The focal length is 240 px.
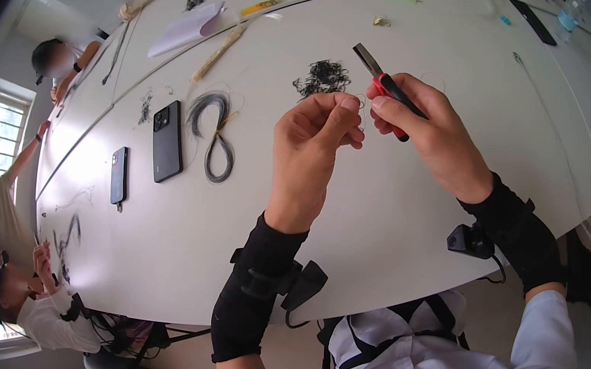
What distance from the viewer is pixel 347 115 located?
20.2 centimetres

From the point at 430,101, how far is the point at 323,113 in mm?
107

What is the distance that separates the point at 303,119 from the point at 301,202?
0.08 meters

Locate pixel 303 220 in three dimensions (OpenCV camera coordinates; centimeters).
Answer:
(0.7, 3.3, 21.3)

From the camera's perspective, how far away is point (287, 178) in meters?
0.20

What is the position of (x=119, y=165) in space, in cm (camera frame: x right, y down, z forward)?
(-42.3, -5.5, 44.8)

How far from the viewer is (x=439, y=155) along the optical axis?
0.16m

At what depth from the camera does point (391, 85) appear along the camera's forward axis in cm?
18.6

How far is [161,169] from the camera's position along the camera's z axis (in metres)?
0.40

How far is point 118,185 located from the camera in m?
0.44

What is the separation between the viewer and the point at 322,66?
0.36 metres

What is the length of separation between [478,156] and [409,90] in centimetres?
9.0

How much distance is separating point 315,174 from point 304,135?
42 millimetres

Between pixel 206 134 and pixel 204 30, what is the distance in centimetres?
27.3

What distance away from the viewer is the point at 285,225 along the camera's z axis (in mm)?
207

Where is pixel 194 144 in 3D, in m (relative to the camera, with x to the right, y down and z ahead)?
(-0.186, -0.076, 0.402)

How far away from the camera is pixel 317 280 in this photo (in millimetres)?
242
